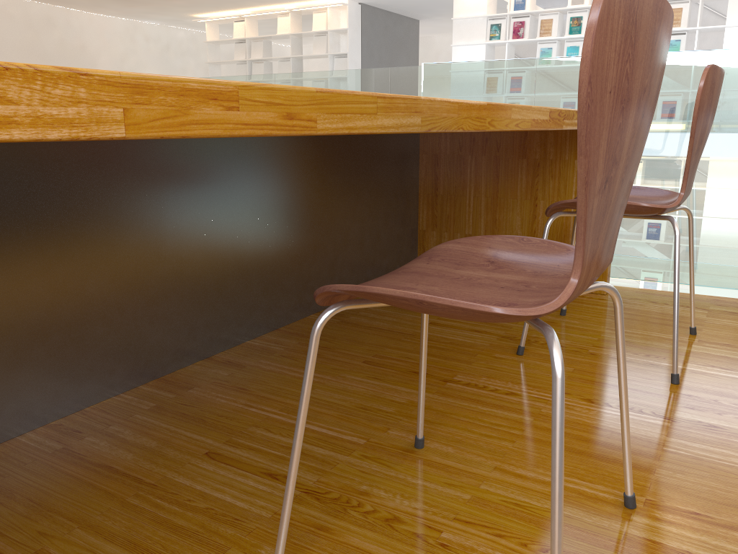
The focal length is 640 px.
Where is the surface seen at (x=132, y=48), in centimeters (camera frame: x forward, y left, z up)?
(1102, 407, 393)

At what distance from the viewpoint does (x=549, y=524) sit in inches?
36.8

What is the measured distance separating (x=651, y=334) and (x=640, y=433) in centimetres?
65

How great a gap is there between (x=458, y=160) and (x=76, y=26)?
32.2 feet

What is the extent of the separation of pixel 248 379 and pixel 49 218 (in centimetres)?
54

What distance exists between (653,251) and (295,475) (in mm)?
1820

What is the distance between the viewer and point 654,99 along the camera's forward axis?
0.71 metres

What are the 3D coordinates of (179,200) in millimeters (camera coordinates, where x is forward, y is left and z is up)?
(1469, 435, 176)

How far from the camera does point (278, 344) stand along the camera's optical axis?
5.60ft

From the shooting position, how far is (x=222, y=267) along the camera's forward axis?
1614 mm

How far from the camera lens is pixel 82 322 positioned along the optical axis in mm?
1290

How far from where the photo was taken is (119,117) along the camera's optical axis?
473mm

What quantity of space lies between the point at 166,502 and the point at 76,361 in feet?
1.46

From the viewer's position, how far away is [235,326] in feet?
5.52

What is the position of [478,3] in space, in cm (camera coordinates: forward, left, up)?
(820, -141, 351)

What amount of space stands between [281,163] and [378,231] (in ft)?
1.94

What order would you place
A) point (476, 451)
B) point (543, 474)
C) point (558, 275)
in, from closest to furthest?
point (558, 275) < point (543, 474) < point (476, 451)

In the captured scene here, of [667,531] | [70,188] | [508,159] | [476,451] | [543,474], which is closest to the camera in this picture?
[667,531]

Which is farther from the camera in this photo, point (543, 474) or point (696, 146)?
point (696, 146)

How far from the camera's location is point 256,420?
49.9 inches

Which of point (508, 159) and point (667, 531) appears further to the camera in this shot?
point (508, 159)

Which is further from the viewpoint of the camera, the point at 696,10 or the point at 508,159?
the point at 696,10

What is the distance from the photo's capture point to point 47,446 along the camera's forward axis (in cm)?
117
